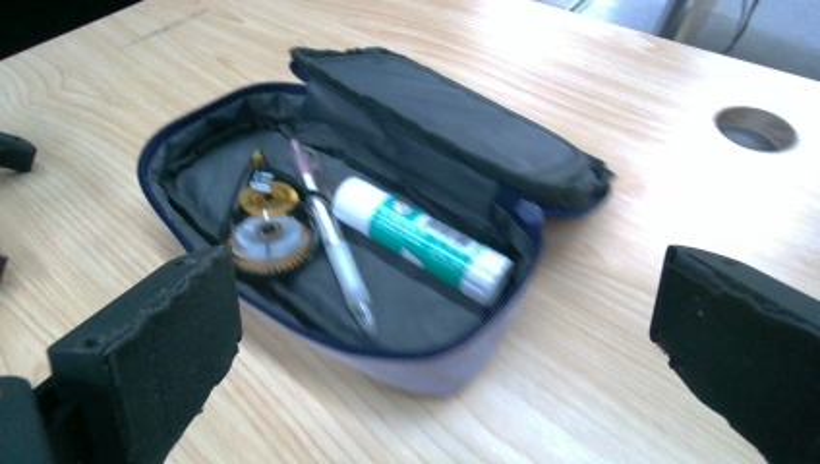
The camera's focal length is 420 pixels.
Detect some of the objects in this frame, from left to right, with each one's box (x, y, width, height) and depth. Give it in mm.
1. dark blue pencil case: [139, 48, 472, 346]; 241 mm
2. white pen: [290, 139, 87, 197]; 209 mm
3. green white glue stick: [333, 178, 179, 127]; 201 mm

